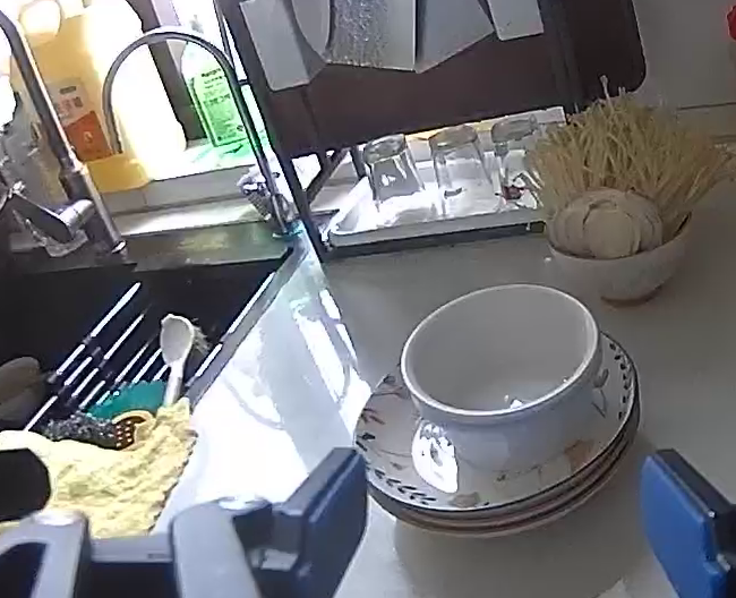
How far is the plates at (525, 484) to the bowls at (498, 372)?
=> 9.6 centimeters
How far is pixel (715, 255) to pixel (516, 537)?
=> 32.1 centimeters
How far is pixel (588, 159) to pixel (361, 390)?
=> 26.0 centimeters
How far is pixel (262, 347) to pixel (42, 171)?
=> 51.9 centimeters
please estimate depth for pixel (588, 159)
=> 64.7 centimeters
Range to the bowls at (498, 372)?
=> 55.8 centimeters
